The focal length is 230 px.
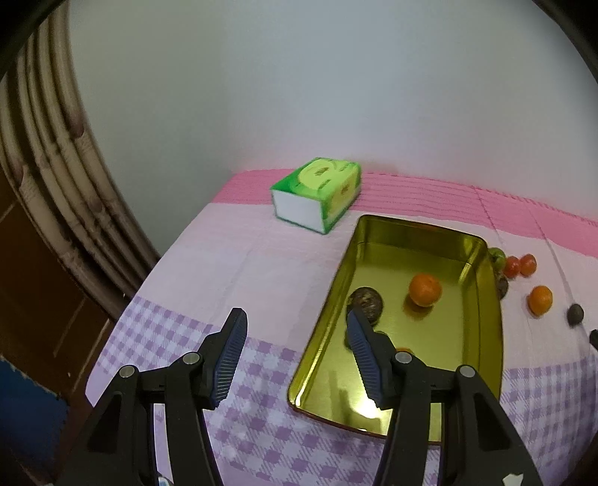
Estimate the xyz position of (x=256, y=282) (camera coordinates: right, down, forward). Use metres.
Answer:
(-0.051, 0.035, 0.289)

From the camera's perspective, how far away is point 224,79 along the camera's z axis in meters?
0.377

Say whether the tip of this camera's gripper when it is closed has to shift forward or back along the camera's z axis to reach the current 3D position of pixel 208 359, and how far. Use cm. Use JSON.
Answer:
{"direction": "back", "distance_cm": 5.7}

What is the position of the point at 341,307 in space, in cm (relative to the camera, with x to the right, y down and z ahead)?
(4.8, 5.8, 24.3)

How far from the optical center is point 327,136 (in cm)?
43.1

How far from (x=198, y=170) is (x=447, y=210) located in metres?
0.621

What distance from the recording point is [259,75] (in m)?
0.361

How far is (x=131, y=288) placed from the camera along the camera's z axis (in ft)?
2.866

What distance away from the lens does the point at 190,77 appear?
0.379 meters

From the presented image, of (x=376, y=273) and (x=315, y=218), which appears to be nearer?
(x=376, y=273)

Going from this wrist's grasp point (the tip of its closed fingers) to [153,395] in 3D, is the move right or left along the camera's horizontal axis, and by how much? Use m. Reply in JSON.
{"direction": "left", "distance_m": 0.049}

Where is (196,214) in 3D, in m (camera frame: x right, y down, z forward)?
(-0.342, -0.136, 0.723)

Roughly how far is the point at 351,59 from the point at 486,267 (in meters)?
0.398

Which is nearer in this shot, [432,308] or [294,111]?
[432,308]

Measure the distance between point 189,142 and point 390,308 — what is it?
0.610 m

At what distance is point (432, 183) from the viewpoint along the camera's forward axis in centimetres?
39.8

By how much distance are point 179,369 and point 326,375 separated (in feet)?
0.537

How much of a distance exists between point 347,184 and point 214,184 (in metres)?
0.426

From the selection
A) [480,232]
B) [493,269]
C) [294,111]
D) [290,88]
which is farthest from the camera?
[294,111]

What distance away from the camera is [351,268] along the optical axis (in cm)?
27.2

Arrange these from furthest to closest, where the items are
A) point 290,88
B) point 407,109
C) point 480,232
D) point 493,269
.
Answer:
point 290,88 → point 407,109 → point 480,232 → point 493,269

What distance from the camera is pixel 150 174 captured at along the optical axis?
2.127 ft

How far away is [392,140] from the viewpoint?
1.283 ft

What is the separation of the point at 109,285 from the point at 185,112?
2.630 feet

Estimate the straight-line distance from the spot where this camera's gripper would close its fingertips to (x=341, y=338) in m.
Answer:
0.111

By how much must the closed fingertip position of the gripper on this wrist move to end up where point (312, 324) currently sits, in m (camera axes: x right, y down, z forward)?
(0.016, 0.039, 0.106)

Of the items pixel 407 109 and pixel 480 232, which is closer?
pixel 480 232
